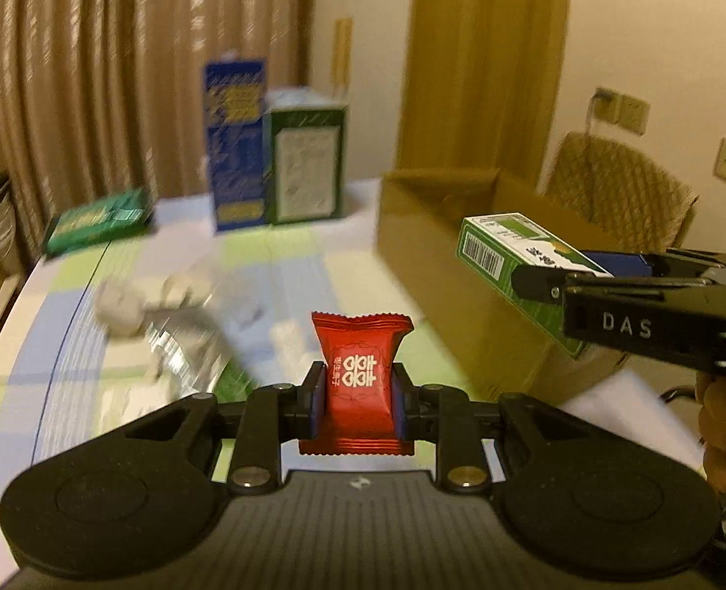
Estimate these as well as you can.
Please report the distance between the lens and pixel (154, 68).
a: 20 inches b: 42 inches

b: 42 inches

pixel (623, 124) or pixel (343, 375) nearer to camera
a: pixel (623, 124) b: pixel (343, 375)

b: pixel (343, 375)

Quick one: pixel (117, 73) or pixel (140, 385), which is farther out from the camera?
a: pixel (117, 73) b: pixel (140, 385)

a: pixel (117, 73)

